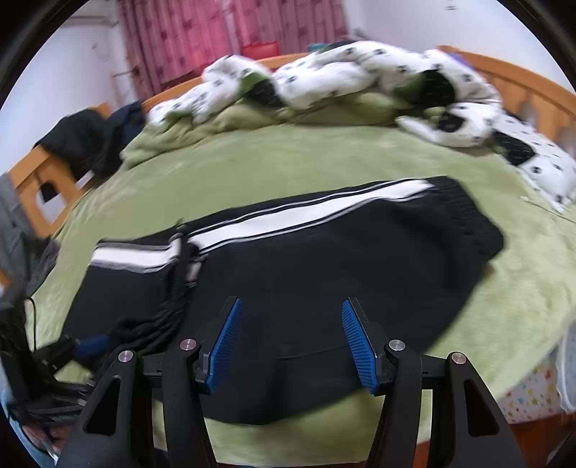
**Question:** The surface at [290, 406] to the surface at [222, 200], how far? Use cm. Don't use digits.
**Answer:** thirty-six centimetres

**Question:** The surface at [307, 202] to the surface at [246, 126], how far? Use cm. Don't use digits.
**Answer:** fifty-five centimetres

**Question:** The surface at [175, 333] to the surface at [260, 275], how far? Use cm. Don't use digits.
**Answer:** twelve centimetres

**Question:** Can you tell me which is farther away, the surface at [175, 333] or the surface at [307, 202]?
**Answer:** the surface at [307, 202]

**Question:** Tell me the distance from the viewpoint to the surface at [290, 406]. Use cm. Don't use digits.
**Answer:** fifteen centimetres

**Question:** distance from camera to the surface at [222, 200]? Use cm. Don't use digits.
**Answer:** forty centimetres

